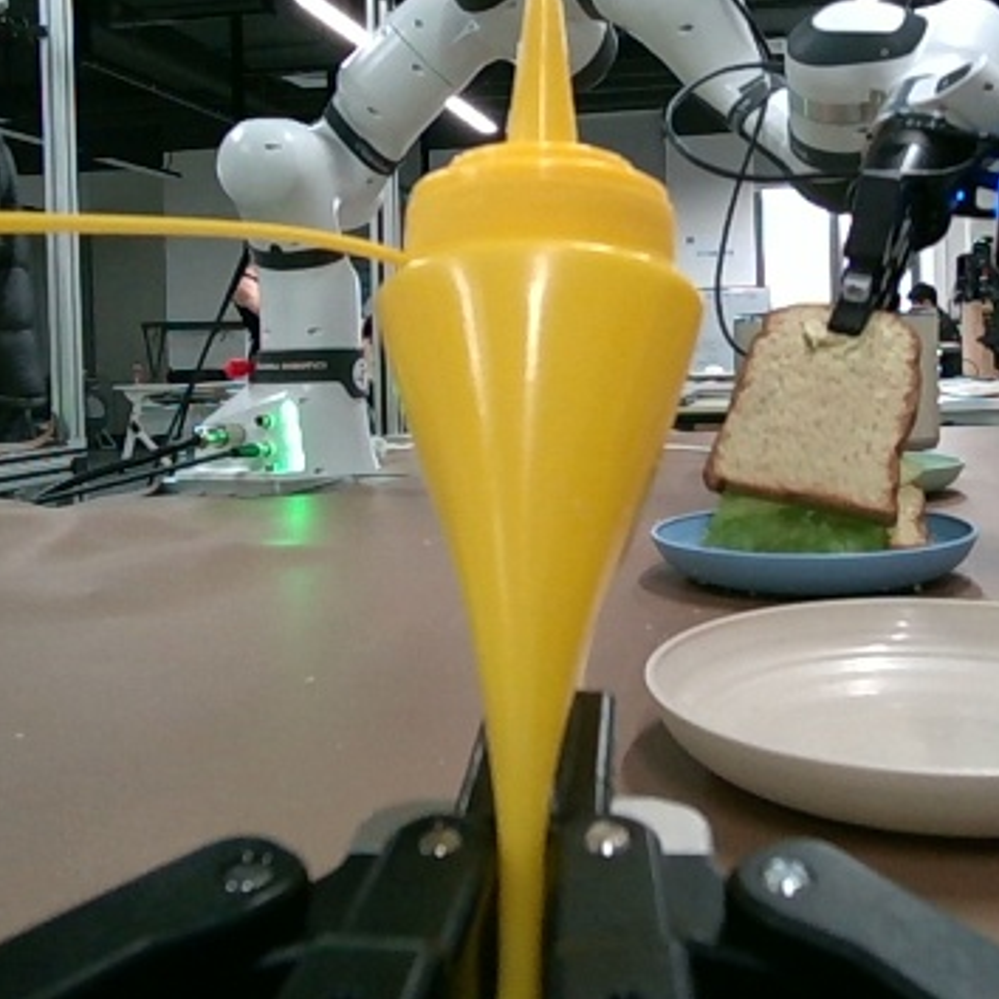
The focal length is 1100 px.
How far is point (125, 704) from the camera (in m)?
0.435
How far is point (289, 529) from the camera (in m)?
0.876
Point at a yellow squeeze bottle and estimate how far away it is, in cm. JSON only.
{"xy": [543, 314], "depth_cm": 13.1}
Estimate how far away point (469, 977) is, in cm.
11.5
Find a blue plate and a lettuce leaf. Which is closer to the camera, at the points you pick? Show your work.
Blue plate: at (907, 568), depth ~ 58.8 cm
Lettuce leaf: at (743, 526), depth ~ 65.8 cm
Comparison: 58.8 < 65.8
Closer to the camera: blue plate
